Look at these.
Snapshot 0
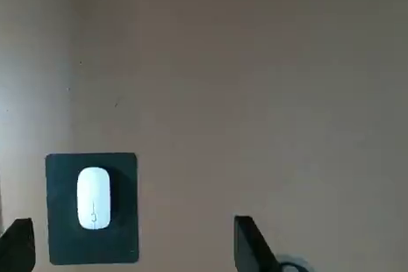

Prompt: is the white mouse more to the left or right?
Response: left

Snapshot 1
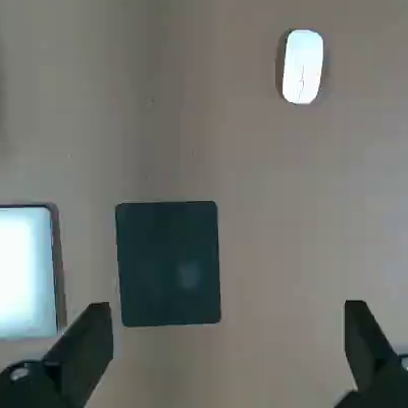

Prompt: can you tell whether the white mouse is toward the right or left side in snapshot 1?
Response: right

